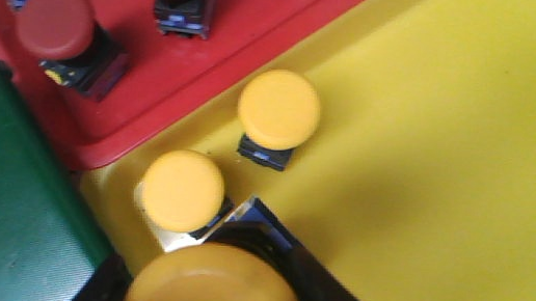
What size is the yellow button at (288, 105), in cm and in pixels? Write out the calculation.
Physical size ≈ 3.7 cm
Edges: (242, 124), (316, 95)
Size in the image = √((316 - 242)² + (124 - 95)²) = 79 px
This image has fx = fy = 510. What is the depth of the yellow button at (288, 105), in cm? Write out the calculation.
Depth = focal length × physical size / size in the image = 510 × 3.7 / 79 = 23.9 cm
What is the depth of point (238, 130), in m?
0.31
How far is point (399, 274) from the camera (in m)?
0.28
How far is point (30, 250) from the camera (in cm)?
23.9
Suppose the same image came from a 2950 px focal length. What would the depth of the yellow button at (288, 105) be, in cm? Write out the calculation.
Depth = focal length × physical size / size in the image = 2950 × 3.7 / 79 = 138.2 cm
